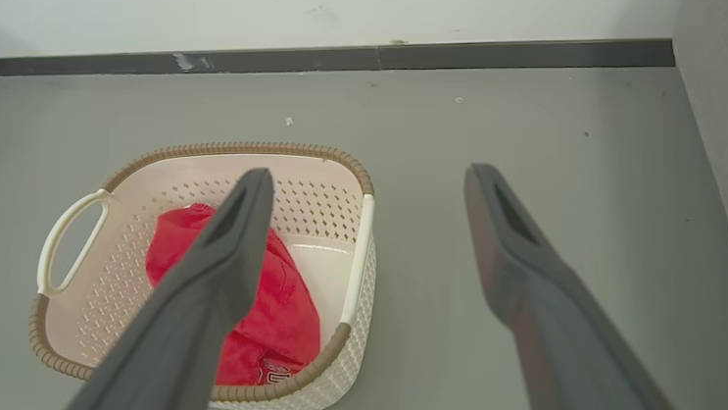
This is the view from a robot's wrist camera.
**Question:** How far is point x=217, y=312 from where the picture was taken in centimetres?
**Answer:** 7.9

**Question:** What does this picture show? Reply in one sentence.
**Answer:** A gripper's two grey fingers reach over a grey floor, where a pale woven-look basket with brown trim holds a crumpled red cloth item.

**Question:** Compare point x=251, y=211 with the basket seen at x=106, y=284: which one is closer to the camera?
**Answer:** point x=251, y=211

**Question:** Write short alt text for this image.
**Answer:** Red cloth in a laundry basket

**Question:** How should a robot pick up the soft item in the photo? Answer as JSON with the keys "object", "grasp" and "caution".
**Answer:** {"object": "red fabric item", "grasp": "pinch a raised fold between the fingers and lift straight up", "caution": "avoid catching the basket's rim or sides"}

